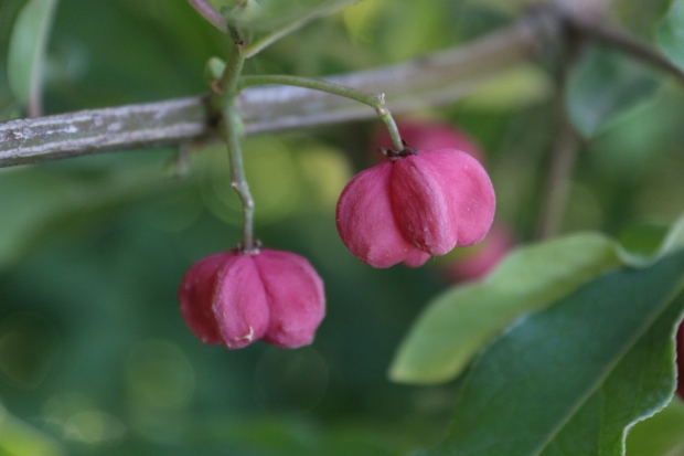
camera depth of the blurred green leaf at column 498, row 305 = 12.2 cm
the pink fruit at column 416, row 208 longest dimension = 1.2 cm
estimated depth of the green stem at column 234, row 136 = 9.4 cm
the green stem at column 234, row 136 overall length = 1.8 cm
